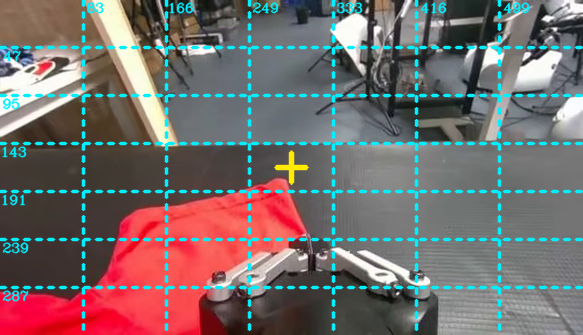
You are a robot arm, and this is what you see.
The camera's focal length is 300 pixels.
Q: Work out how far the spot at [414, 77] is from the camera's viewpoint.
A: approximately 8.0 ft
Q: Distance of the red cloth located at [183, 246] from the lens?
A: approximately 0.8 ft
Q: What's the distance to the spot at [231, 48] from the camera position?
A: approximately 13.6 ft
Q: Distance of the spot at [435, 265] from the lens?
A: approximately 0.6 ft
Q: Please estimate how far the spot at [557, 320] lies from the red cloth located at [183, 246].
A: approximately 0.8 ft
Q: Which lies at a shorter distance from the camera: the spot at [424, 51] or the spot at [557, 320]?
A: the spot at [557, 320]
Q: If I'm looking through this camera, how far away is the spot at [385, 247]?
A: approximately 0.7 ft
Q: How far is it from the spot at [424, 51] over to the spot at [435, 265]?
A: approximately 10.1 ft
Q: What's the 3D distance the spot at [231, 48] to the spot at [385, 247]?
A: approximately 14.5 ft
